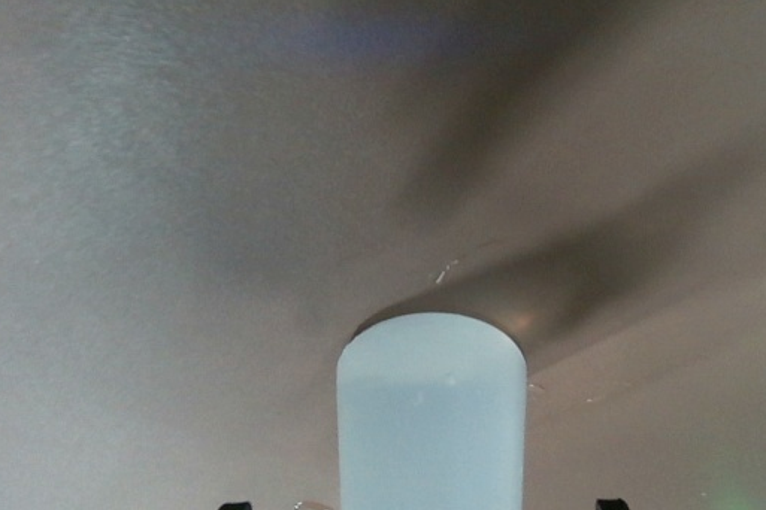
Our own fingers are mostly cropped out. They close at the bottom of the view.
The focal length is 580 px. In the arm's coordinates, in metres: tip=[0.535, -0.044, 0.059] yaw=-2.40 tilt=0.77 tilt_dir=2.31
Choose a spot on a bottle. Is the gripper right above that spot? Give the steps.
Bottle: pixel (432, 489)
Going straight down, the gripper lands at: (429, 415)
Offset right in the image ≈ 0.002 m
Offset up in the image ≈ -0.006 m
Image right, in the arm's axes = (cos(yaw), sin(yaw)) = (cos(-2.40), sin(-2.40)) = (-0.737, -0.675)
Image up, in the arm's axes = (-sin(yaw), cos(yaw)) = (0.675, -0.737)
Move = offset right * image right + offset up * image up = 0.002 * (-0.737, -0.675) + (-0.006) * (0.675, -0.737) = (-0.006, 0.003) m
Target = tip + move = (0.535, -0.044) + (-0.006, 0.003) = (0.529, -0.041) m
Distance to move = sqrt((-0.006)^2 + 0.003^2) = 0.007 m
Lined up (within 0.02 m)? 0.007 < 0.02, so yes
